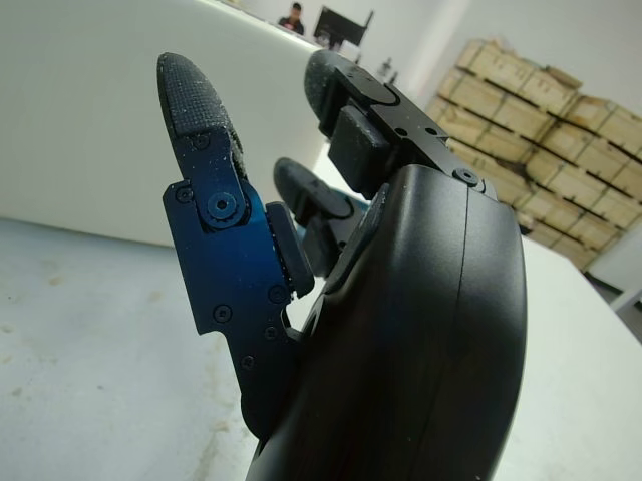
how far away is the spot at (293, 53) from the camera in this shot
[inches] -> Around 6.9 inches.
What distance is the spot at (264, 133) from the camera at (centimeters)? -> It's about 20.5 centimeters away.
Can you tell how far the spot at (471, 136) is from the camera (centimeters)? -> That's 286.3 centimeters.
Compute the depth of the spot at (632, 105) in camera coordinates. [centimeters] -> About 241.4 centimeters from the camera.
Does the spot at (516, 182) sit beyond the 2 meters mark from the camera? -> Yep
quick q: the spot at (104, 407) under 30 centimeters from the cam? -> Yep
